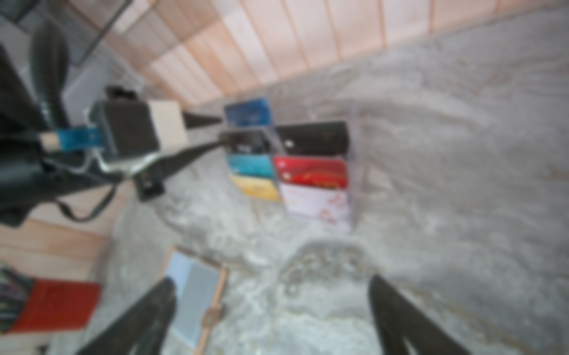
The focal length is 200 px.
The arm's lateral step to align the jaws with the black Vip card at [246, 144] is three centimetres to the left.
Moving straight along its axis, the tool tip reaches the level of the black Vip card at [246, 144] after twenty-one centimetres.
